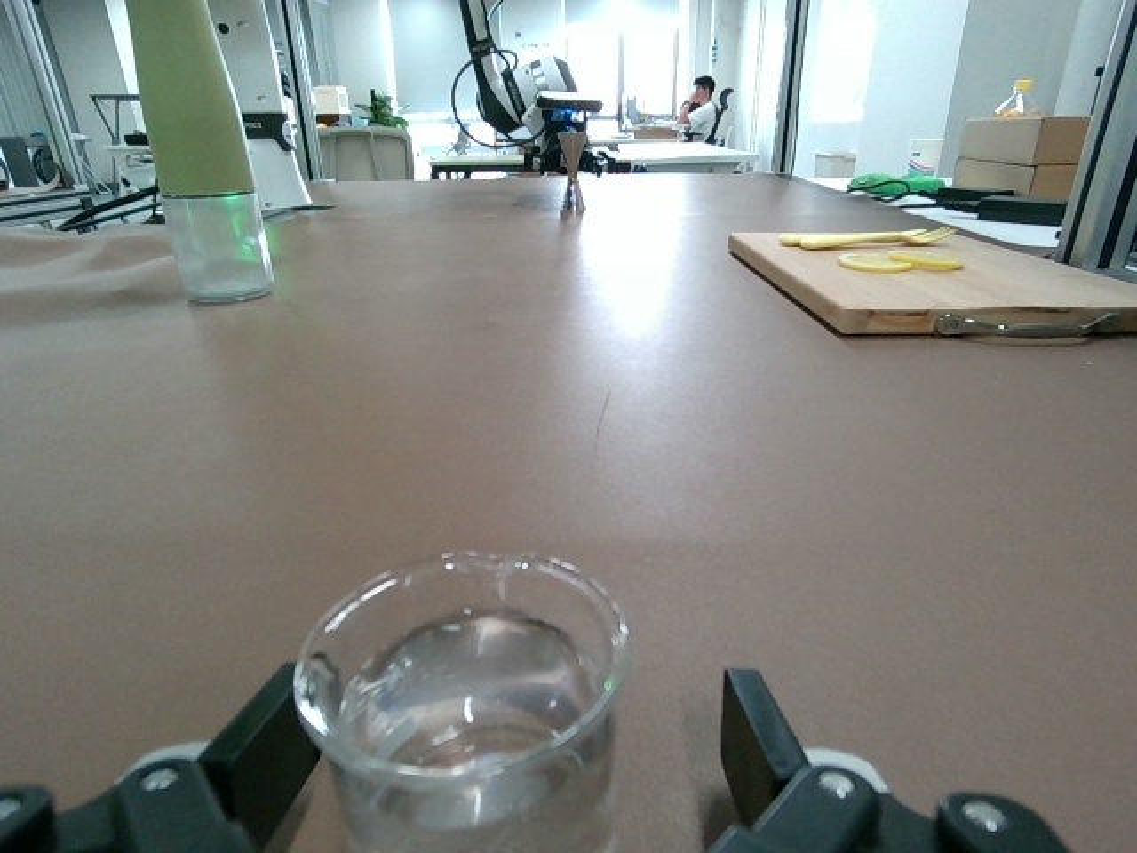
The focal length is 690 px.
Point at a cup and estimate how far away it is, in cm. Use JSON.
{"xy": [455, 688], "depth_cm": 16.2}
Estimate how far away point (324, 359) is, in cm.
41.3
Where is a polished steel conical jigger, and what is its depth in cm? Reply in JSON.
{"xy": [574, 141], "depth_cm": 95.1}
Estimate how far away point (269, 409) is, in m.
0.342
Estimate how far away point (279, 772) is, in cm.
12.8
